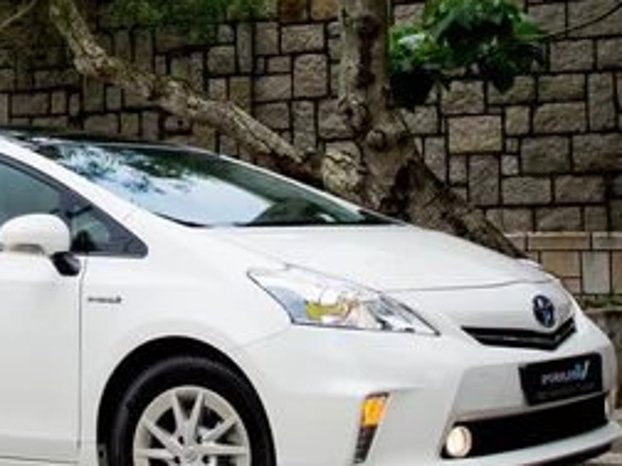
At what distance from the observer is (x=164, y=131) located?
13283 millimetres

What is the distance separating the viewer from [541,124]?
1153 centimetres

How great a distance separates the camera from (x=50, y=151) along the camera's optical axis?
669 cm

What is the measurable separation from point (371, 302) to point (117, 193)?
124 centimetres

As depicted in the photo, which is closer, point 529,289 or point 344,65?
point 529,289

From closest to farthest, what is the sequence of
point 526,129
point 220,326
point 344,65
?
point 220,326 < point 344,65 < point 526,129

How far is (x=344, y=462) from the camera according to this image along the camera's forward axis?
18.0 ft

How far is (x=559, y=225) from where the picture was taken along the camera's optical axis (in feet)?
37.7

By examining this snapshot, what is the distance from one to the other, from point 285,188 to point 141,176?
29.9 inches

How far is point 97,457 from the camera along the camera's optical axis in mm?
6035

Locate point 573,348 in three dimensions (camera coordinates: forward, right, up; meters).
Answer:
(6.16, 0.97, -0.43)

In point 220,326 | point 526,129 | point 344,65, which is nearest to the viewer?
point 220,326

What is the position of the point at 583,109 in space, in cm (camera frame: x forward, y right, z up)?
(1136, 187, 85)

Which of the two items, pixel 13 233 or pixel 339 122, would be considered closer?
pixel 13 233

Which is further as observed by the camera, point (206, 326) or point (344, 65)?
point (344, 65)

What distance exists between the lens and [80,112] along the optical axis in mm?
13610

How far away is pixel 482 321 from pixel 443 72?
452 centimetres

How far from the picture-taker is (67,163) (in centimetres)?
658

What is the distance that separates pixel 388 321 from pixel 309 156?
432 centimetres

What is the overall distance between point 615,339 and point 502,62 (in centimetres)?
184

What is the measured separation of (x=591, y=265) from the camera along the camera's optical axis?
11244 mm

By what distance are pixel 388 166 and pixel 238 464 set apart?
3898 mm

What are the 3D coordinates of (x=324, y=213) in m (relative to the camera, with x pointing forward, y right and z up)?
(6.91, 0.06, 0.08)
